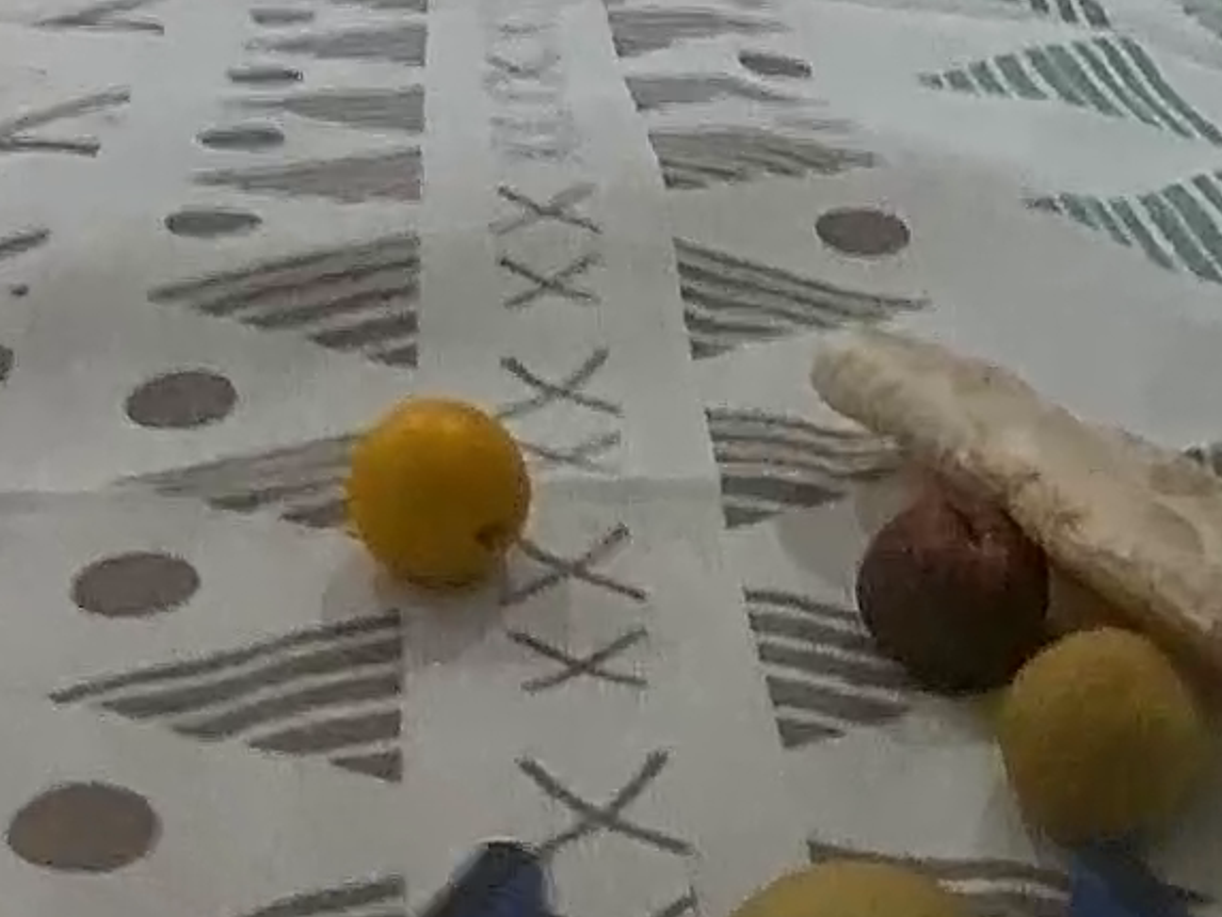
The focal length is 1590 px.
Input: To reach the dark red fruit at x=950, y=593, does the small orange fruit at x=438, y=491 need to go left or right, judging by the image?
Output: Right
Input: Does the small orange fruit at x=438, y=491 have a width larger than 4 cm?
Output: No
